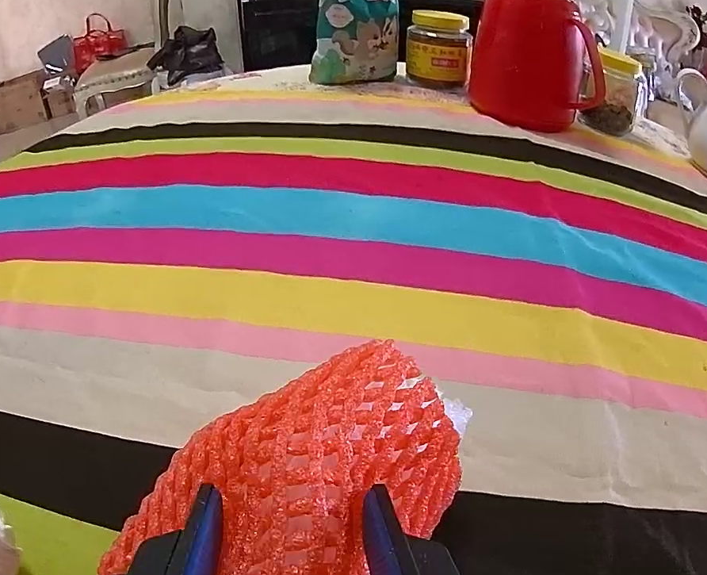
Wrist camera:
Prompt: Find the distance between the spot at (658,353) and the camera.
Response: 25.7 centimeters

Prompt: Depth check: which is nearer the camera, the spot at (187,163) or the spot at (185,273)?
Response: The spot at (185,273)

Prompt: Please report the distance between the lens and the spot at (342,517).
Response: 10.6 centimeters

Prompt: what's the real distance the spot at (2,310) to the spot at (522,295)
Response: 33.3 centimeters

Prompt: So how far away from us is the spot at (522,295) in this picture?
Response: 28.7 centimeters

Prompt: Please give distance of the spot at (342,517) from the spot at (658,353).
Response: 24.5 centimeters

Prompt: Tell me how far into the scene the spot at (2,310) sits, measured from the camera.
Response: 26.2 centimeters

